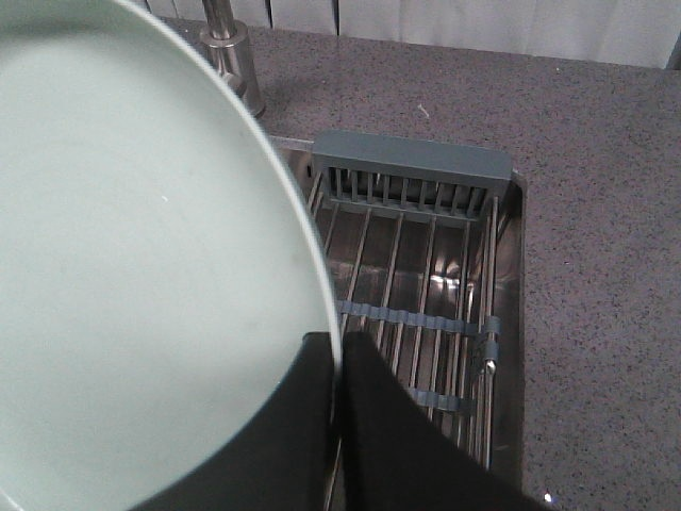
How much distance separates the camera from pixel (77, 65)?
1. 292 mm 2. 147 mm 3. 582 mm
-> 2.
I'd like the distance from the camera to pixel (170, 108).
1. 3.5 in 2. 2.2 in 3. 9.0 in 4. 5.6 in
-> 4.
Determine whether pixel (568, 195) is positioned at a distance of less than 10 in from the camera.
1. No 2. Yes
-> 1.
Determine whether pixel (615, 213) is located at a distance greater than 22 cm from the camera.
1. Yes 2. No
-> 1.
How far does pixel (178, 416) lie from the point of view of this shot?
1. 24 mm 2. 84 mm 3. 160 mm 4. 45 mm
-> 3.
